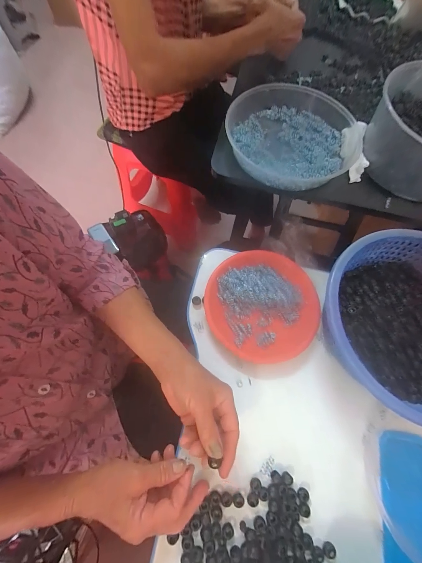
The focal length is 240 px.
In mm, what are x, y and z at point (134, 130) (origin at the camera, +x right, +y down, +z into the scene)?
(-214, -420, 667)

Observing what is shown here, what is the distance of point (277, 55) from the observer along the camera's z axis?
52.1 cm

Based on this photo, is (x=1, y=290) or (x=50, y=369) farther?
(x=50, y=369)

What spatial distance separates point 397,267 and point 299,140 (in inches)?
11.48

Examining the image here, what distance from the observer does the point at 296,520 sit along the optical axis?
320 mm

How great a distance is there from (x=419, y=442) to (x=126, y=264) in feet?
1.762

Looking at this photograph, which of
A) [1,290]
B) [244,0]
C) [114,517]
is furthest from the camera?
[244,0]

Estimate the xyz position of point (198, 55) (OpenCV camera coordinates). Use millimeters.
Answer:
(-23, -439, 466)

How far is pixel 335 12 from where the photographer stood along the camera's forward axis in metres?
0.637

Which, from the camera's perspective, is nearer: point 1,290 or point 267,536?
point 1,290

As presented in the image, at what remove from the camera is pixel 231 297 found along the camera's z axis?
0.420 meters

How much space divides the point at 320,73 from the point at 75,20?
238.4 centimetres

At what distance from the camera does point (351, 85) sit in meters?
0.529

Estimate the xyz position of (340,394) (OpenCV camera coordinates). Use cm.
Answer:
(21.4, 18.6, 39.7)

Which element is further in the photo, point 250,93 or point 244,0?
point 244,0

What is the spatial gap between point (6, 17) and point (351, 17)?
2203mm

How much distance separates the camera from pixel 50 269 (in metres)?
0.284

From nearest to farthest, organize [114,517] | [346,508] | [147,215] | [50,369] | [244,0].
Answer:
[114,517], [50,369], [346,508], [244,0], [147,215]

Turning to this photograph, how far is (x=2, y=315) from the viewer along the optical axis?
0.745ft

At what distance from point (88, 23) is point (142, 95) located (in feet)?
0.497

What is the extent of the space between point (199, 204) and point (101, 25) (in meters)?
0.591

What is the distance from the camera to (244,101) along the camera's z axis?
445mm

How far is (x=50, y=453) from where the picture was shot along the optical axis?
0.348 meters
